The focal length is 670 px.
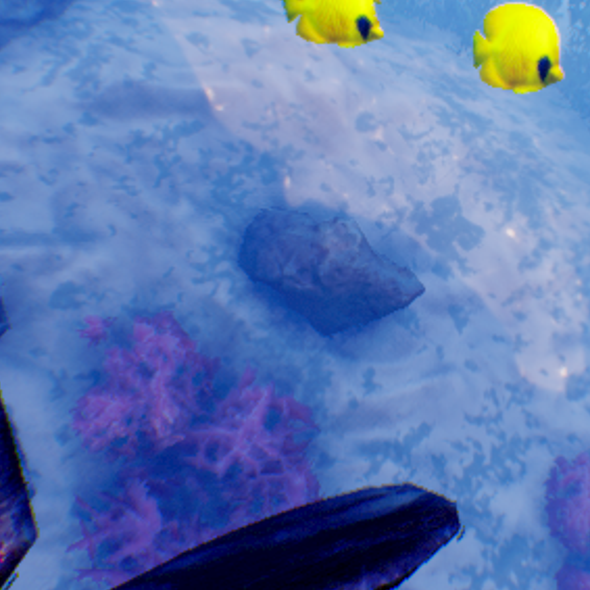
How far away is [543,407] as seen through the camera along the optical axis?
33.5 feet

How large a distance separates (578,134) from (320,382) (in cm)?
860

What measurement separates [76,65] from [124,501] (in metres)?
6.14

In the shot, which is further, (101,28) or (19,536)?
(101,28)

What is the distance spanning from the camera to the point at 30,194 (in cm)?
931

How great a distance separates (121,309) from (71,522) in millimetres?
2539

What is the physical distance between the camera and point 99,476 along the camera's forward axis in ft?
27.4

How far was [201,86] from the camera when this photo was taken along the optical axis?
10.7 metres

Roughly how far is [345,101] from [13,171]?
514 centimetres

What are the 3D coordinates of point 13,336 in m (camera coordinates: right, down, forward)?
(-3.15, 0.40, 8.64)

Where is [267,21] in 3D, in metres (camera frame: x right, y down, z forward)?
(-0.46, -4.99, 11.87)

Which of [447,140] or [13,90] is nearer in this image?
[13,90]

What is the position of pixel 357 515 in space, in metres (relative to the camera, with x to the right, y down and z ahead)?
(0.27, 0.84, 2.73)

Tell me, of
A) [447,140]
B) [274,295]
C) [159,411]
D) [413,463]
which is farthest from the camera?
[447,140]

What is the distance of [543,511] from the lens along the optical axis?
9542 mm

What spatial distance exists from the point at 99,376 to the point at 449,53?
36.5ft

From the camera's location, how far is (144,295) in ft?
31.0

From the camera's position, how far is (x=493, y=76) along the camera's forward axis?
357 centimetres

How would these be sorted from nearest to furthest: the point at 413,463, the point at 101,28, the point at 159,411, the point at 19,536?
1. the point at 19,536
2. the point at 159,411
3. the point at 413,463
4. the point at 101,28

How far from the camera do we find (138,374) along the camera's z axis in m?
8.72

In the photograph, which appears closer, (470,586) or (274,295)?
(470,586)

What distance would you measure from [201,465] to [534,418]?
4.97 metres

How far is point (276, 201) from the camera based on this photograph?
10.5 meters
